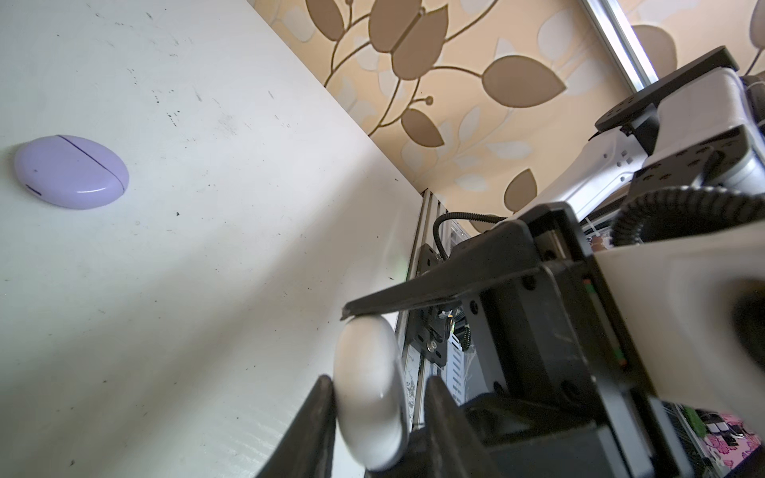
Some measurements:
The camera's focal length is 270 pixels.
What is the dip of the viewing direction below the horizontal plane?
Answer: 33 degrees.
